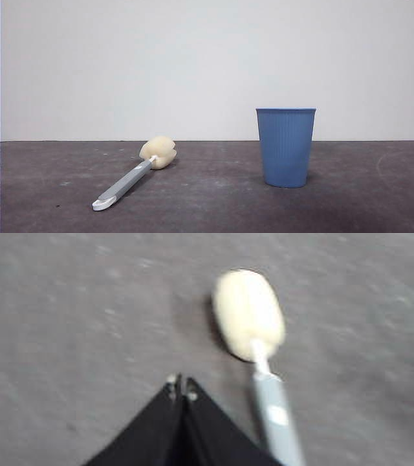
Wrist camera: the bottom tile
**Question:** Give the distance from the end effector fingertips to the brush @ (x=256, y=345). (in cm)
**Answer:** 31.3 centimeters

